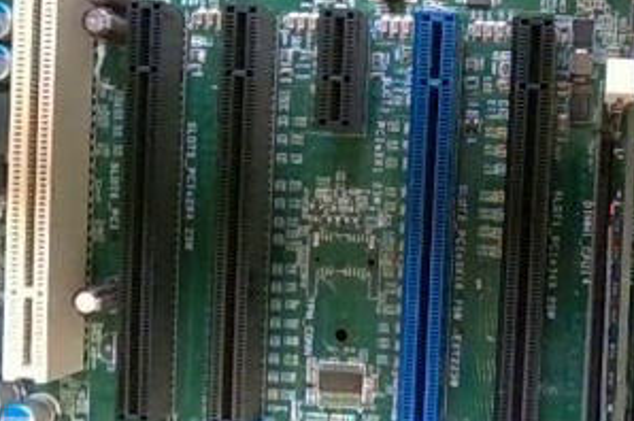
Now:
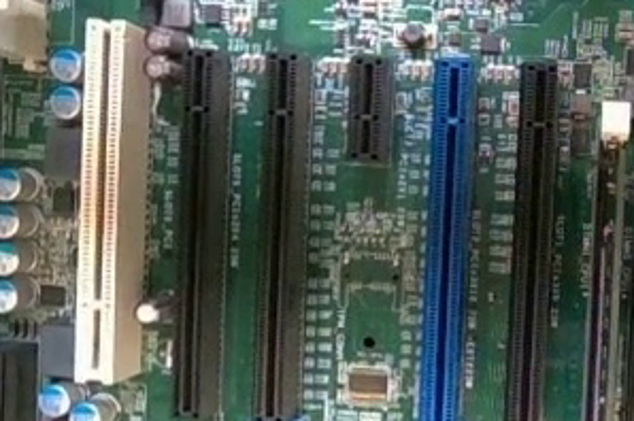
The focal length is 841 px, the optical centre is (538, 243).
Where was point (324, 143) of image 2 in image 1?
[290, 110]
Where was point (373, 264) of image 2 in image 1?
[346, 247]
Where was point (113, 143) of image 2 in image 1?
[46, 107]
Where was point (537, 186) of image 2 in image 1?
[531, 157]
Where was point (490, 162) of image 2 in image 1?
[478, 131]
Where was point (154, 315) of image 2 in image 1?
[94, 304]
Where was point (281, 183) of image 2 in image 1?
[240, 155]
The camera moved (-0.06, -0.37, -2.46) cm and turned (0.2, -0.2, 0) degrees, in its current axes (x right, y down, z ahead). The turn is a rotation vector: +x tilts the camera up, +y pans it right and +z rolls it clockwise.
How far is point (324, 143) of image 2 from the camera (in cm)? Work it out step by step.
Match in image 1: (290, 110)
Lens distortion: small
With the camera's turn undone = (290, 110) rotated by (-0.2, 0.2, 0) degrees = (293, 113)
Disparity in x = 293 − 324 = -31 px
Pixels from centre = 293 − 538 = -245 px
Depth = (focal length × move right − pixels from centre × move ahead) / disparity = (841 × (-0.06) − (-245) × (-2.46)) / (-31) = (-50.46 − 602.7) / (-31) = -653.16 / (-31) = 21.1 cm
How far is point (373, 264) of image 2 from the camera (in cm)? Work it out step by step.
Match in image 1: (346, 247)
Lens distortion: small
With the camera's turn undone = (346, 247) rotated by (-0.2, 0.2, 0) degrees = (349, 250)
Disparity in x = 349 − 373 = -24 px
Pixels from centre = 349 − 538 = -189 px
Depth = (focal length × move right − pixels from centre × move ahead) / disparity = (841 × (-0.06) − (-189) × (-2.46)) / (-24) = (-50.46 − 464.94) / (-24) = -515.4 / (-24) = 21.5 cm
